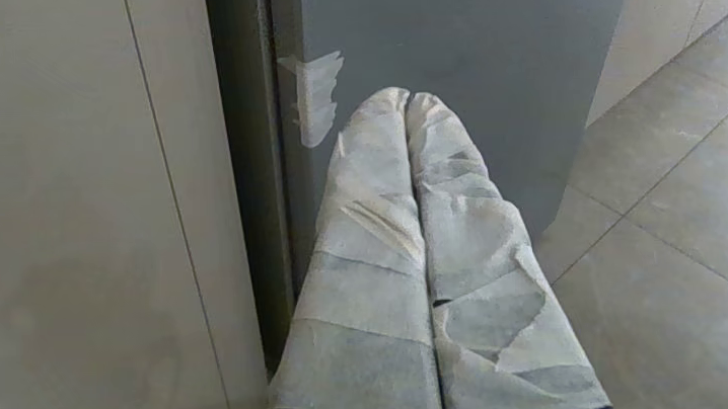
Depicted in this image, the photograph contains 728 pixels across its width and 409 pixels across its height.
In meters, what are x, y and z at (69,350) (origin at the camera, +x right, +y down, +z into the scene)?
(-0.317, 0.156, 0.712)

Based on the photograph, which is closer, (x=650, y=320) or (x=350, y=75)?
(x=350, y=75)

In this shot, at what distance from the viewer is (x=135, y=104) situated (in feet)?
1.951

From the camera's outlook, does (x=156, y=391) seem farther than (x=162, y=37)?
Yes

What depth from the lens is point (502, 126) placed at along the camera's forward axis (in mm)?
948

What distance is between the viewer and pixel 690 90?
1.661m

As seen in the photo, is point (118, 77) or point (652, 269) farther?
point (652, 269)

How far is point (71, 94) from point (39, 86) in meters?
0.029

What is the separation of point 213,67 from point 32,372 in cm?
37.1

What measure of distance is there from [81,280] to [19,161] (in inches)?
6.73

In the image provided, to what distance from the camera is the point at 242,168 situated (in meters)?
0.757

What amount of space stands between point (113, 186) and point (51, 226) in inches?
2.59

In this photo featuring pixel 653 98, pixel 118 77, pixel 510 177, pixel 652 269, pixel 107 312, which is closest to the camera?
pixel 118 77

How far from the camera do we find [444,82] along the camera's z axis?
0.769m

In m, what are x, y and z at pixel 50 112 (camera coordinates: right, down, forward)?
(-0.262, -0.077, 0.536)

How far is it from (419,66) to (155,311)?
418mm

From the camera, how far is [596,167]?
1482 millimetres

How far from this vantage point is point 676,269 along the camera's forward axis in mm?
1329

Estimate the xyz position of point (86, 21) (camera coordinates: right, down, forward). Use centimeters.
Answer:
(-22.3, -14.8, 51.3)

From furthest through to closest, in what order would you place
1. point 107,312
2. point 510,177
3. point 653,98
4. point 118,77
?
point 653,98 > point 510,177 > point 107,312 > point 118,77

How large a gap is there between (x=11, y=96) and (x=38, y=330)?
270 mm

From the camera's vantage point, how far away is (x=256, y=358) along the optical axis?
3.366 feet

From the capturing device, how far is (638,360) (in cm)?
120.6
